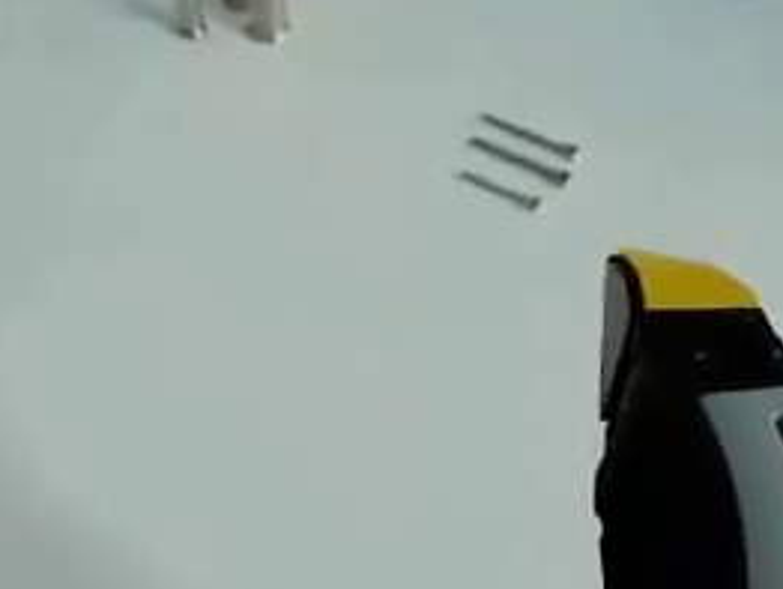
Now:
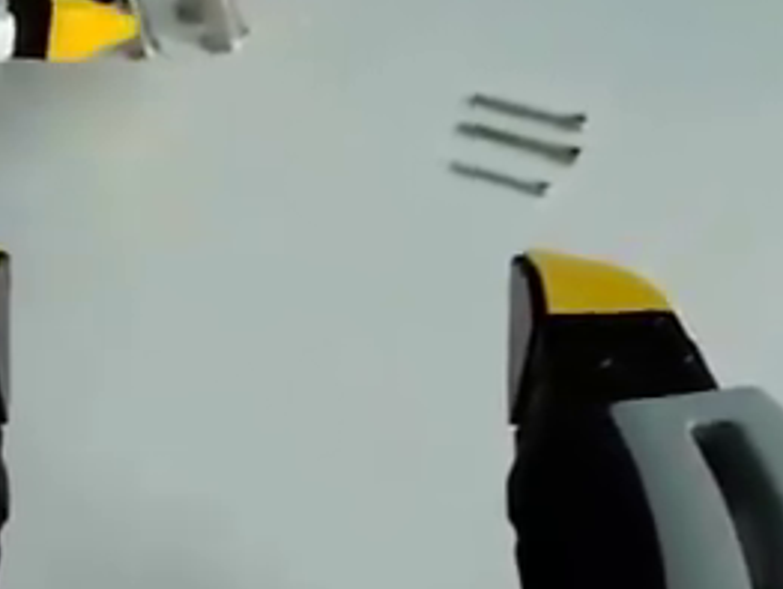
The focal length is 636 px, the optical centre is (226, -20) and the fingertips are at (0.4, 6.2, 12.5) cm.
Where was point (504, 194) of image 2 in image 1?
[504, 207]
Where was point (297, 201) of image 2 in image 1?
[325, 190]
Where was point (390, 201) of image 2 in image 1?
[406, 200]
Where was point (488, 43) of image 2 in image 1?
[503, 70]
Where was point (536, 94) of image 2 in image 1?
[538, 121]
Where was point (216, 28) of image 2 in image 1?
[262, 20]
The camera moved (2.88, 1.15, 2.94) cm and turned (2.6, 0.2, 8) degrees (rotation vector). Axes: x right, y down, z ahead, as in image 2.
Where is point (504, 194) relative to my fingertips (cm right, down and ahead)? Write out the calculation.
Match in image 1: (504, 207)
Lens distortion: too large to triangulate
Estimated depth ≈ 20.8 cm
Right of the camera ≈ 10.2 cm
Down from the camera ≈ 7.9 cm
From the fingertips = (right, down, depth) − fingertips = (10.2, 7.9, 20.8) − (0.4, 6.2, 12.5) = (9.8, 1.7, 8.3) cm
Between the fingers? no
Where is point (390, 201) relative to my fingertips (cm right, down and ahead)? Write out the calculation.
Match in image 1: (406, 200)
Lens distortion: too large to triangulate
Estimated depth ≈ 21.9 cm
Right of the camera ≈ 6.0 cm
Down from the camera ≈ 8.2 cm
From the fingertips = (right, down, depth) − fingertips = (6.0, 8.2, 21.9) − (0.4, 6.2, 12.5) = (5.6, 2.0, 9.4) cm
Between the fingers? no
